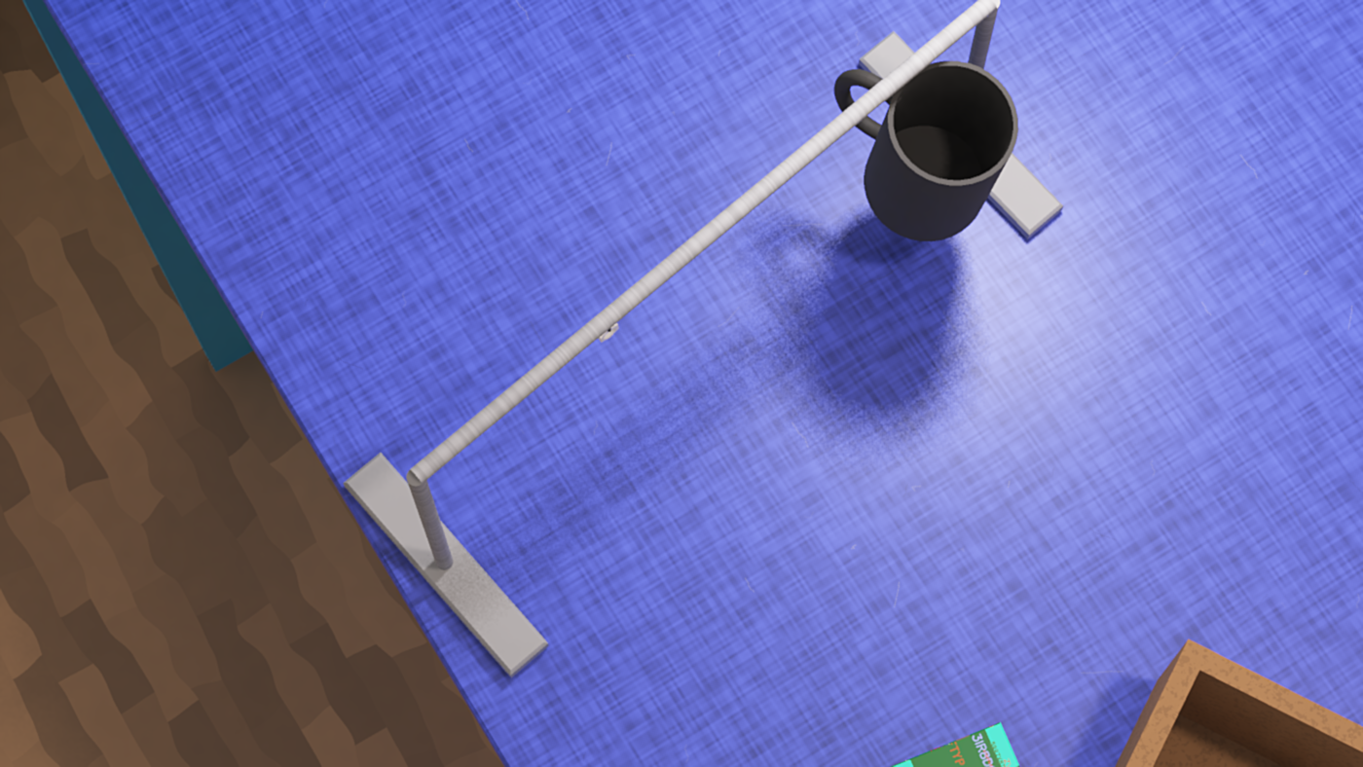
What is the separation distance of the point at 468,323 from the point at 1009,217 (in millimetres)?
349

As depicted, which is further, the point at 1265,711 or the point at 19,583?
the point at 19,583

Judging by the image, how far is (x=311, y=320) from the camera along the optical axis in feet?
6.181

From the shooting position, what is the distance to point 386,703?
269.3 cm

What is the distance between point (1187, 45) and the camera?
193.7 cm

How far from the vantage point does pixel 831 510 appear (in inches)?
72.71

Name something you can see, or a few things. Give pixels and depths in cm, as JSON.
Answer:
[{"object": "mug", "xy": [939, 138], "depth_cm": 182.4}]

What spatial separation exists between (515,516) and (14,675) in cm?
100.7

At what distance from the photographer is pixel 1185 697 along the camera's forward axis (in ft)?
5.546

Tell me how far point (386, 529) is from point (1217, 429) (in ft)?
1.702

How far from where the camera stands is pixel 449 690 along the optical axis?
2696mm

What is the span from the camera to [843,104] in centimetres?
178.3

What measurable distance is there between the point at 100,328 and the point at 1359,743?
1471mm

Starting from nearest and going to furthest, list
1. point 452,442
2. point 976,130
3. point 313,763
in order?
1. point 452,442
2. point 976,130
3. point 313,763

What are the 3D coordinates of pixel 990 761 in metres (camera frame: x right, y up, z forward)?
(0.176, -0.215, 1.700)

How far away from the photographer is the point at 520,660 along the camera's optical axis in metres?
1.808

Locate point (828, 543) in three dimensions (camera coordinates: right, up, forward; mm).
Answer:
(91, -99, 1841)

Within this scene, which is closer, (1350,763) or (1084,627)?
(1350,763)
